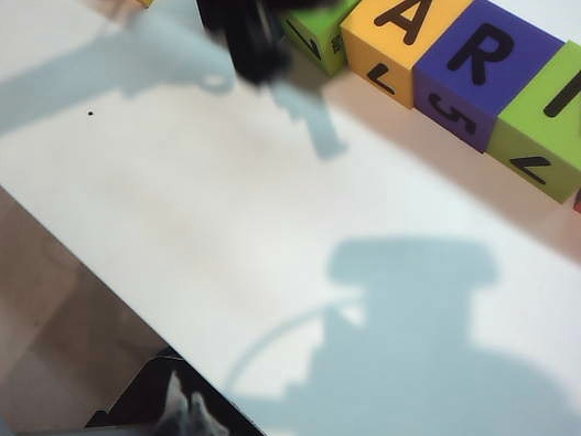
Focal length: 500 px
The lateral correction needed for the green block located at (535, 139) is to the right.
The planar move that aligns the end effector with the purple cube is 13.4 cm right and 1.9 cm up.
